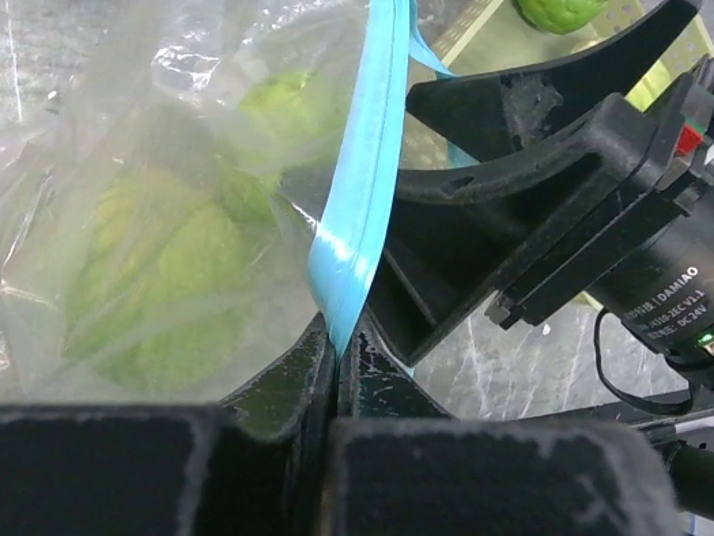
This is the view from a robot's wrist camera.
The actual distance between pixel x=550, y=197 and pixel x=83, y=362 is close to 23.5 cm.
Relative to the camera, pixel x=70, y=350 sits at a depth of 26.0 cm.
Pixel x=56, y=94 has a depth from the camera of 26.8 cm.
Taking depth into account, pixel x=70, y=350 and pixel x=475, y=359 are 27.8 cm apart.
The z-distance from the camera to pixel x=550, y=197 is 12.3 cm.
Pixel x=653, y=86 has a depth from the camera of 40.5 cm.
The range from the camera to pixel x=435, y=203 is 14.2 cm.
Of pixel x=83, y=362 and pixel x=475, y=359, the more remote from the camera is pixel x=475, y=359.
